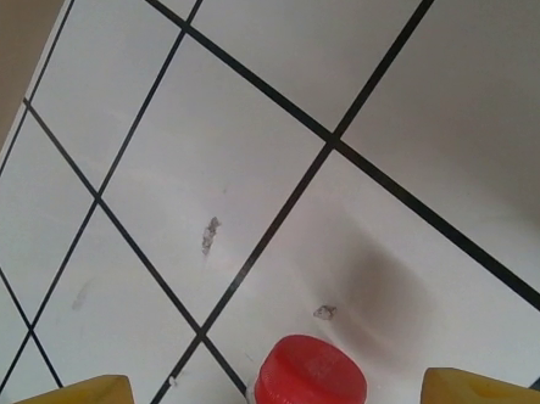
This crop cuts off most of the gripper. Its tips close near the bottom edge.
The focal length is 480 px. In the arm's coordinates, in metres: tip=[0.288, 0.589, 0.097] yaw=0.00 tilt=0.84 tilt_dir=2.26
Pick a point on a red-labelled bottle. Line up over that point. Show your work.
Red-labelled bottle: pixel (309, 391)
Spot straight below the gripper: (412, 351)
Gap right in the image ≈ -0.013 m
Gap up in the image ≈ -0.006 m
Image right, in the arm's axes = (cos(yaw), sin(yaw)) = (cos(0.00), sin(0.00)) = (1.000, 0.000)
Image up, in the arm's axes = (-sin(yaw), cos(yaw)) = (0.000, 1.000)
Move = gap right × image right + gap up × image up = -0.013 × (1.000, 0.000) + (-0.006) × (0.000, 1.000) = (-0.013, -0.006) m
Target = tip + move = (0.288, 0.589) + (-0.013, -0.006) = (0.275, 0.583) m
Length of the move = √((-0.013)² + (-0.006)²) = 0.014 m
Lined up before the move (within 0.02 m)? 0.014 < 0.02, so yes
